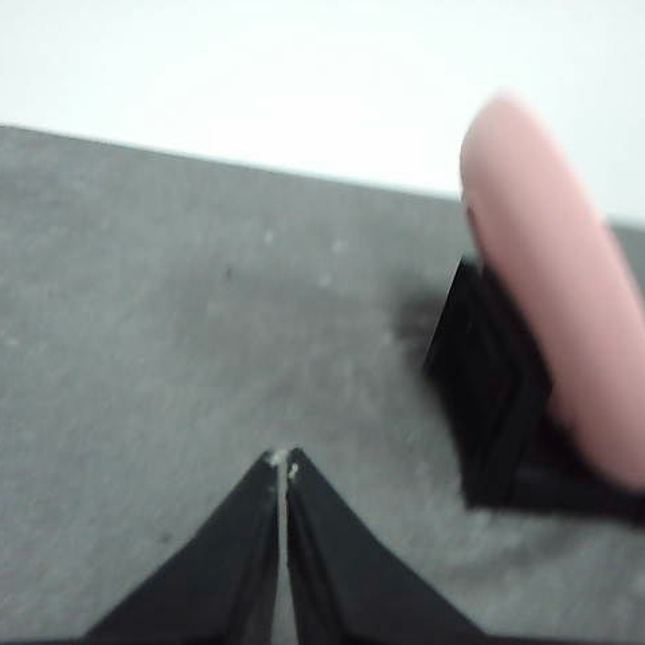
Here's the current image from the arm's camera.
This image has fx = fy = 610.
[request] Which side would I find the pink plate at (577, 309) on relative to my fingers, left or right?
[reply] right
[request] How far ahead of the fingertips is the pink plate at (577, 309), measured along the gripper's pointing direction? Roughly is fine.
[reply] 10 cm
